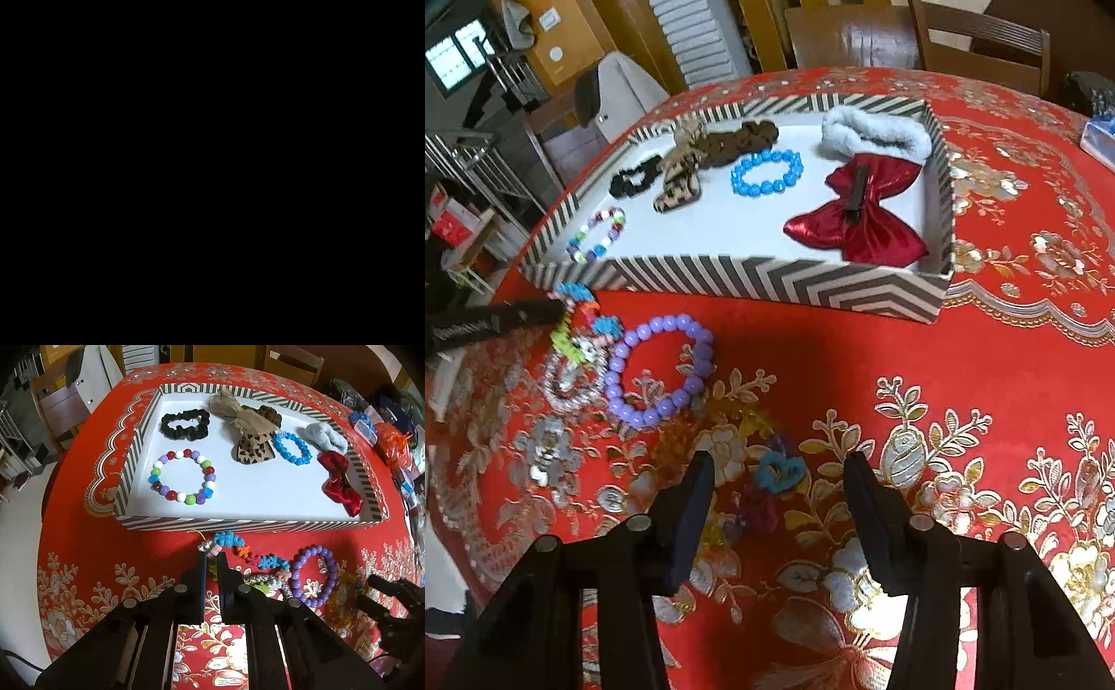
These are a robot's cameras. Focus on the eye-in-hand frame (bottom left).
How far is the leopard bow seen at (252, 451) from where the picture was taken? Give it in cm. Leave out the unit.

17

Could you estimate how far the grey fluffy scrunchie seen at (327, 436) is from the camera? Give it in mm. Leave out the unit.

186

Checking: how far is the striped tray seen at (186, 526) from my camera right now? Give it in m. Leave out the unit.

0.13

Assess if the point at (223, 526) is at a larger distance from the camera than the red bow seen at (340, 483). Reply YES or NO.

NO

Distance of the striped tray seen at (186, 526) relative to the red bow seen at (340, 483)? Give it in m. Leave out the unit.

0.22

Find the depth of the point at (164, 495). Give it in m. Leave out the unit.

0.15

